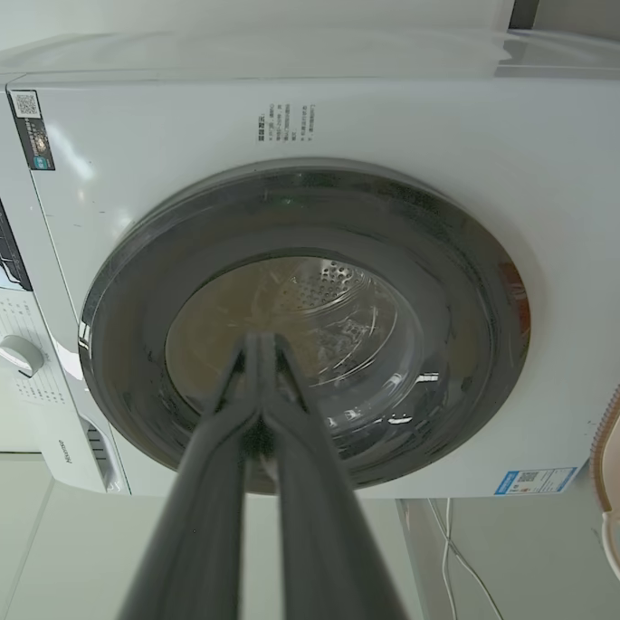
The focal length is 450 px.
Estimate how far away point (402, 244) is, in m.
0.413
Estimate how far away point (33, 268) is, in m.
0.478
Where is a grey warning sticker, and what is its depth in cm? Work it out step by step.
Position in the image: (283, 119)
Edges: (257, 123), (314, 123)
Apparent size = 314 - 257 = 57 px
Real size ≈ 4.8 cm
Distance = focal length * real size / apparent size = 450 * 4.8 / 57 = 37.9 cm
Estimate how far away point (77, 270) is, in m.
0.476
